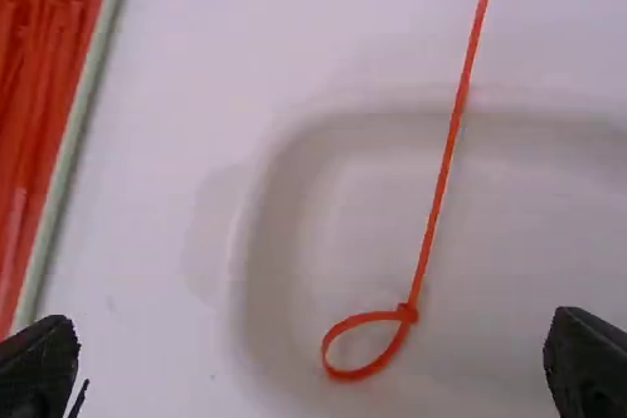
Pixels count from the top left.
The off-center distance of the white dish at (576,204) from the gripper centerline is 0.112 m to the right.
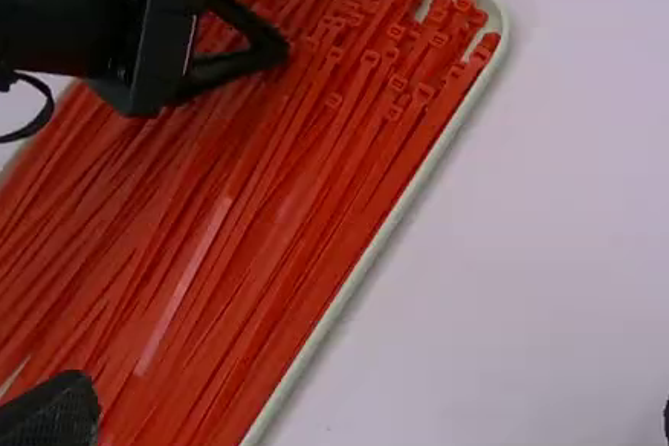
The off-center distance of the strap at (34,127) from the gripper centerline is 0.233 m to the left.
